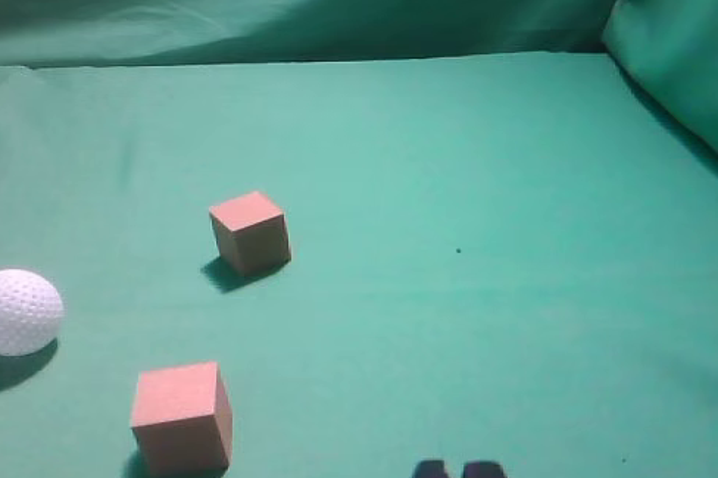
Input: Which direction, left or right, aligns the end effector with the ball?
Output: Left
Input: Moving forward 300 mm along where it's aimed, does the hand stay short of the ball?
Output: No
